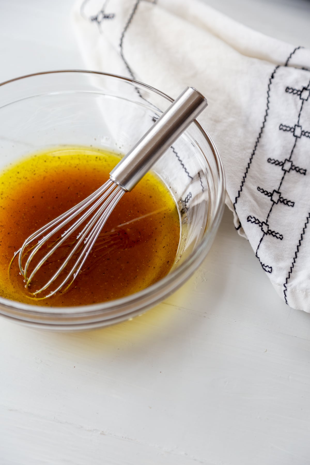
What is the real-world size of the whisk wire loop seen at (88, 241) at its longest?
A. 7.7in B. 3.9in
B. 3.9in
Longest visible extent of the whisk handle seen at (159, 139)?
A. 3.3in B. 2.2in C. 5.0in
A. 3.3in
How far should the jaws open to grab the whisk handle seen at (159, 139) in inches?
0.7in.
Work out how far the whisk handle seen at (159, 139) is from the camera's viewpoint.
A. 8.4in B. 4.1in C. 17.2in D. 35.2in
C. 17.2in
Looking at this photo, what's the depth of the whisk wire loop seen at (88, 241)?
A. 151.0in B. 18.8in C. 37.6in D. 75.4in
B. 18.8in
